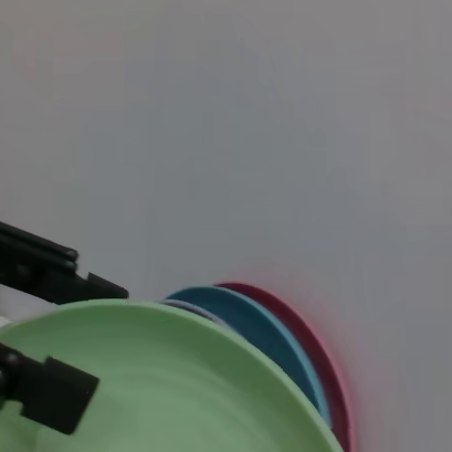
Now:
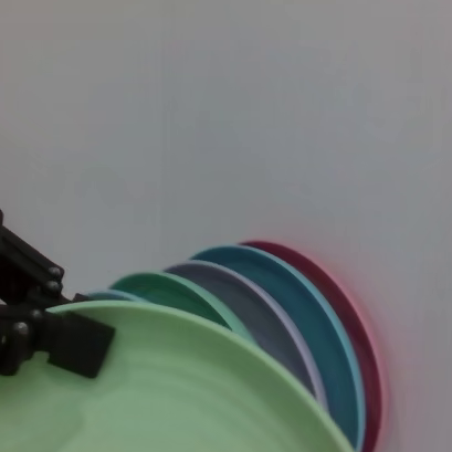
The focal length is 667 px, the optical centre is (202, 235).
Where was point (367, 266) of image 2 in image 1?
[345, 319]
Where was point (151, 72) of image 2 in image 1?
[148, 104]
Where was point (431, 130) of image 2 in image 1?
[417, 194]
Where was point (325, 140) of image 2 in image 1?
[313, 191]
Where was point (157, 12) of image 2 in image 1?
[158, 47]
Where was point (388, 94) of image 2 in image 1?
[378, 154]
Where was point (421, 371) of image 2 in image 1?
[390, 428]
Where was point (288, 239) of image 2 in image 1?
[270, 283]
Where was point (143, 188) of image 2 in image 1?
[129, 216]
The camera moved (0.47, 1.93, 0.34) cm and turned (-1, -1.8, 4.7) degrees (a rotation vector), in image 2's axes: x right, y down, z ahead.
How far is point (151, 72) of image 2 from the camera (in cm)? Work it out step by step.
Match in image 1: (148, 104)
Lens distortion: small
Without the rotation = (148, 104) rotated by (1, 1.8, -4.7) degrees = (158, 96)
Parallax in y = 96 - 72 = 24 px
Pixels from centre = 96 - 235 = -139 px
Depth = (focal length * move down - pixels from centre * move ahead) / parallax = (667 * 1.93 - (-139) * 0.34) / 24 = (1287.31 - (-47.26)) / 24 = 1334.57 / 24 = 55.6 cm
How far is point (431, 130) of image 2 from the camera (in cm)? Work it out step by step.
Match in image 1: (417, 194)
Lens distortion: small
Without the rotation = (417, 194) rotated by (1, 1.8, -4.7) degrees = (436, 163)
Parallax in y = 163 - 130 = 33 px
Pixels from centre = 163 - 235 = -72 px
Depth = (focal length * move down - pixels from centre * move ahead) / parallax = (667 * 1.93 - (-72) * 0.34) / 33 = (1287.31 - (-24.48)) / 33 = 1311.79 / 33 = 39.8 cm
